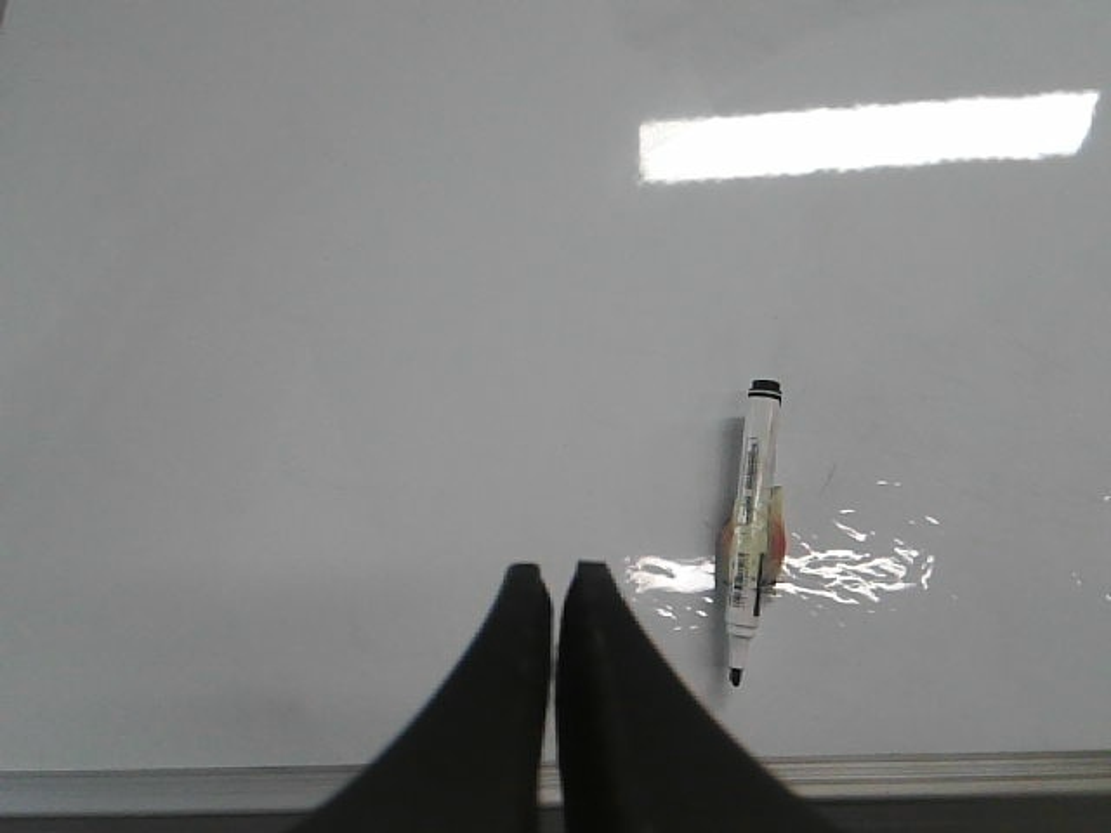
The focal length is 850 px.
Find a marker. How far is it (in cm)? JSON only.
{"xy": [750, 521], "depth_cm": 38.4}
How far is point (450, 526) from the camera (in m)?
0.412
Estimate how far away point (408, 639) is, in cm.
39.9
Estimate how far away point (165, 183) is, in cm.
45.9
